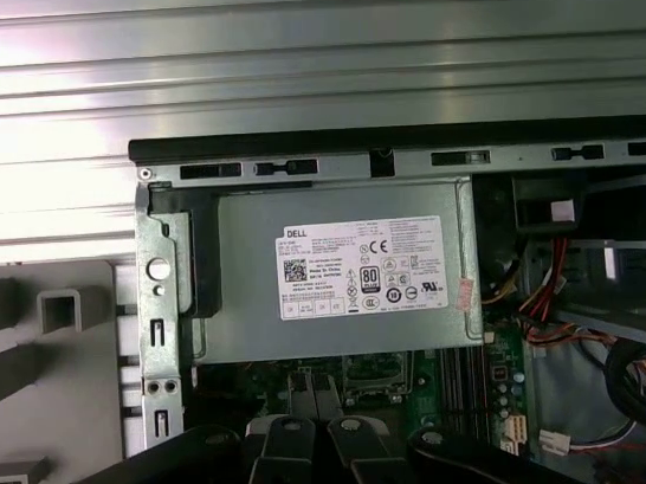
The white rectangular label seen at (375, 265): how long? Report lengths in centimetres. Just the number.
7.7
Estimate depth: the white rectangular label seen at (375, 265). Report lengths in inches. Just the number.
8.5
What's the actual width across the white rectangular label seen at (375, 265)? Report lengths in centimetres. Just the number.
4.2
